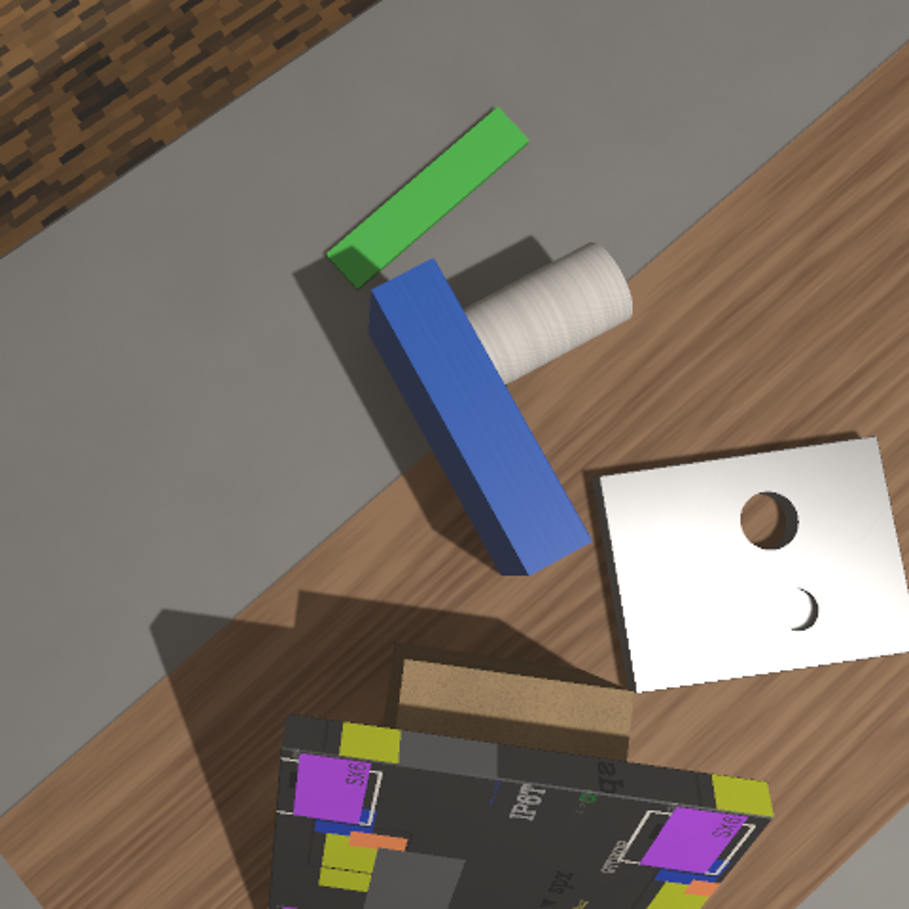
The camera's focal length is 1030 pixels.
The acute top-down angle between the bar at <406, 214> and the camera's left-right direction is 42°.
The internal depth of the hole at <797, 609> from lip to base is 5 millimeters.
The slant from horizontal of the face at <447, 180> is 0°.
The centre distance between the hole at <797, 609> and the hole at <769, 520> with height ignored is 38 millimeters.
